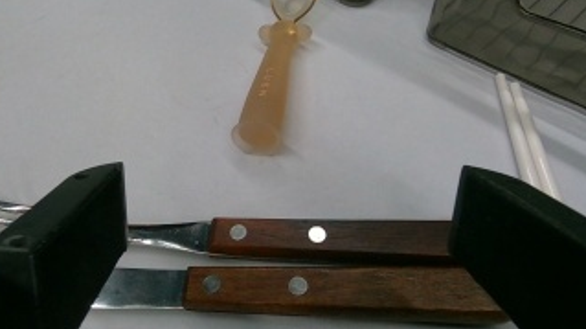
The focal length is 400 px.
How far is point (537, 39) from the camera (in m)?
0.164
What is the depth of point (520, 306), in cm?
7.4
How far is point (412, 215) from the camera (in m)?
0.144
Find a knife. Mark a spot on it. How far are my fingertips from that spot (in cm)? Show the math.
Where the fingertips would meet: pixel (279, 175), depth ≈ 11.2 cm
Knife: pixel (432, 294), depth ≈ 11.8 cm
Ahead = object depth − fingertip depth = 11.8 − 11.2 = 0.6 cm
Right of the fingertips ≈ 4.6 cm
Down from the fingertips ≈ 3.6 cm
Straight-line distance = √(ahead² + right² + down²) = √(0.6² + 4.6² + 3.6²) = 5.9 cm
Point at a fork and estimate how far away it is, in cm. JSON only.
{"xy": [375, 241], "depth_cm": 13.1}
